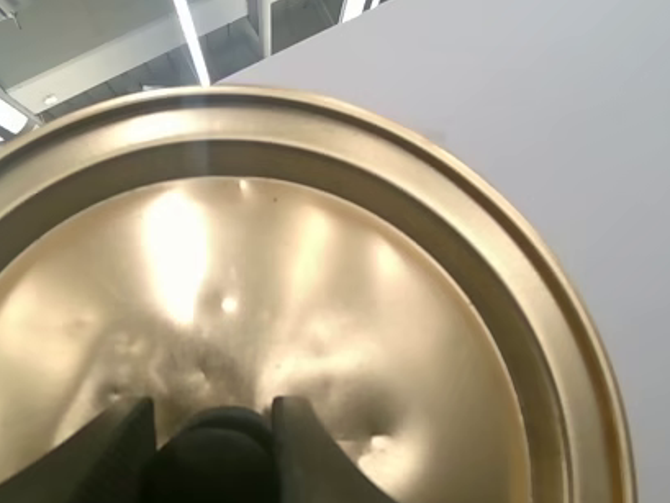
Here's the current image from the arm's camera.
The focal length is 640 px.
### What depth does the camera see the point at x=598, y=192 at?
About 14.4 inches

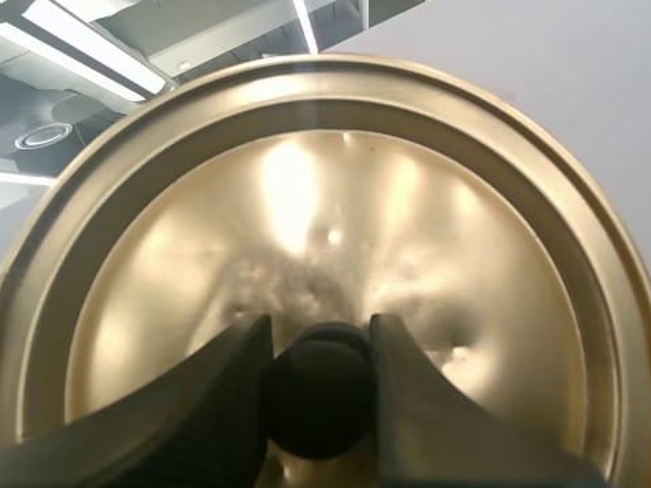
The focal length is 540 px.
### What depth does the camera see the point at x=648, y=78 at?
About 13.2 inches

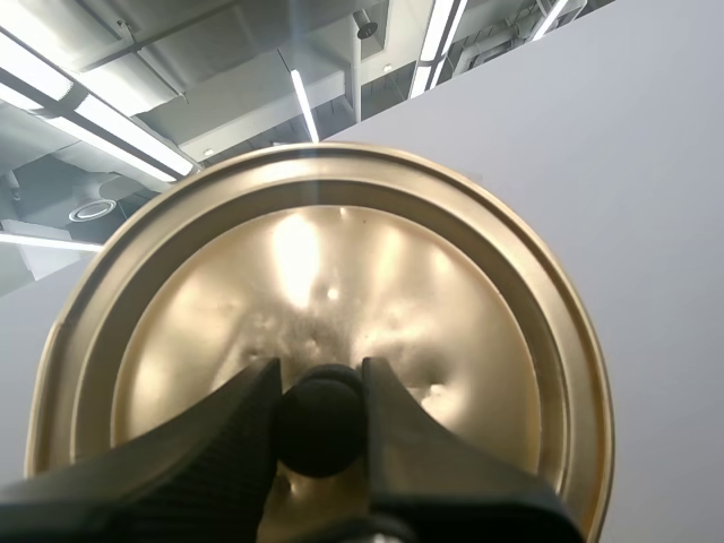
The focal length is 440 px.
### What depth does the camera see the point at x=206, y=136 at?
About 102.2 inches

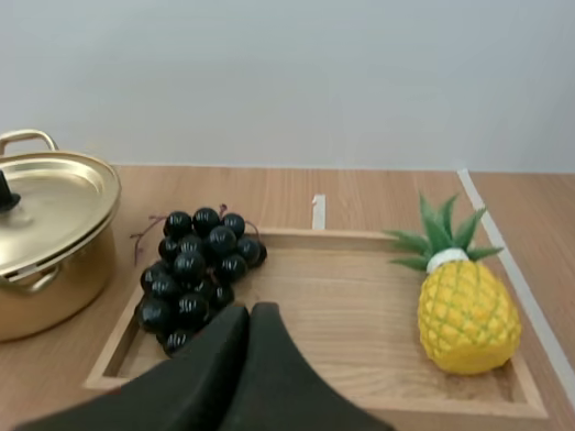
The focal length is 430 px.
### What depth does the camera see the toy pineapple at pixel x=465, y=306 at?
About 9.5 inches

